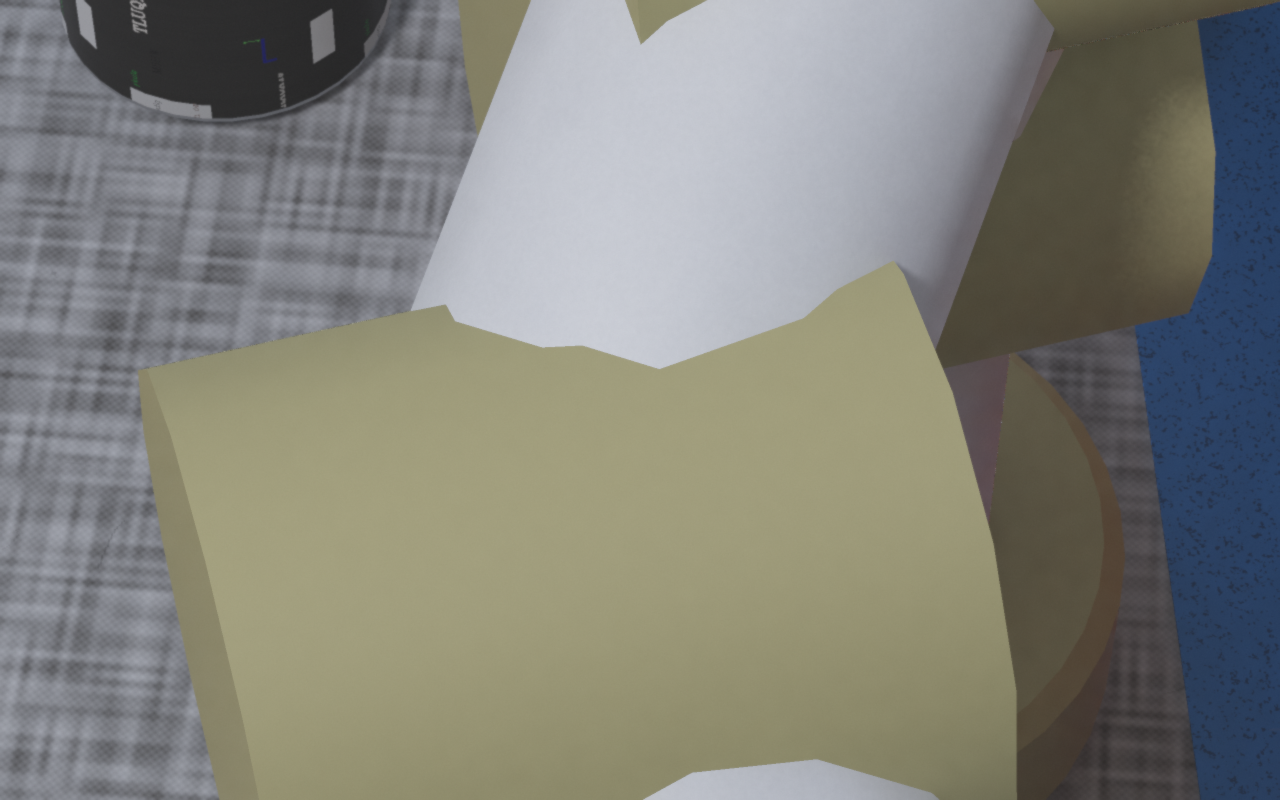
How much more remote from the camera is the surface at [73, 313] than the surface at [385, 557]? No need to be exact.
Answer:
12 in
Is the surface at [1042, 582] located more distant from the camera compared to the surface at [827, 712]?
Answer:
Yes
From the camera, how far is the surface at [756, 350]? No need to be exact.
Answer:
21 in
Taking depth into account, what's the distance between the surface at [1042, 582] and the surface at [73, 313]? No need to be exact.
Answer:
8 in
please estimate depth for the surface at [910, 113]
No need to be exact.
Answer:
22 in
